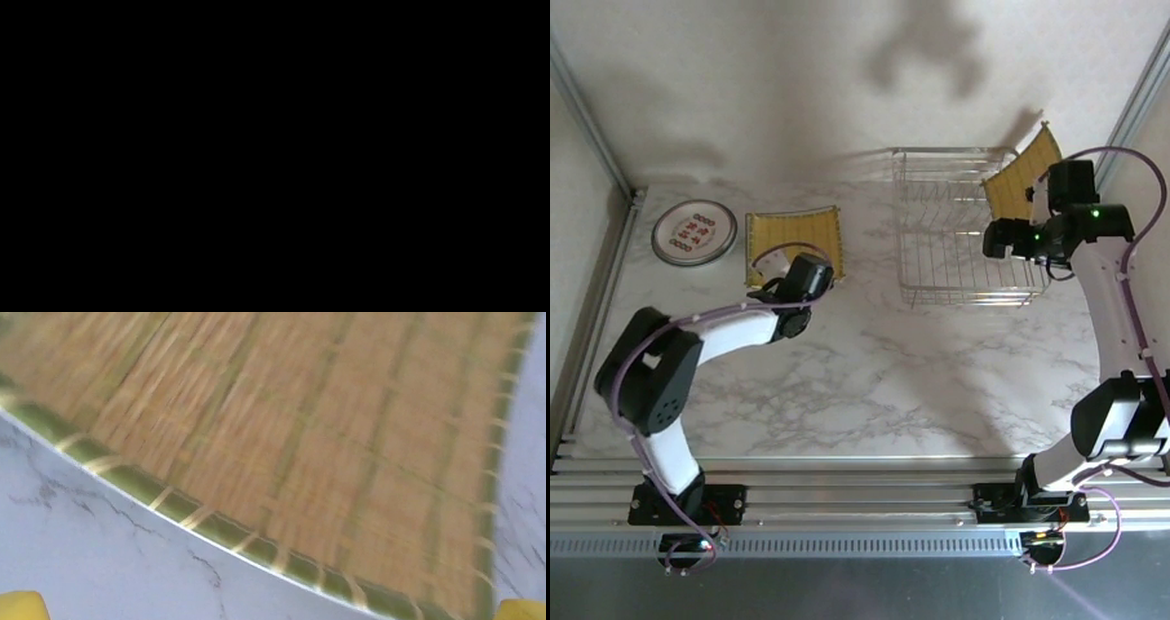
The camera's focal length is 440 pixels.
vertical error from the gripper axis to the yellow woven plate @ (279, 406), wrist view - Up by 11 millimetres.
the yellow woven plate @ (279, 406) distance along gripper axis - 103 millimetres.
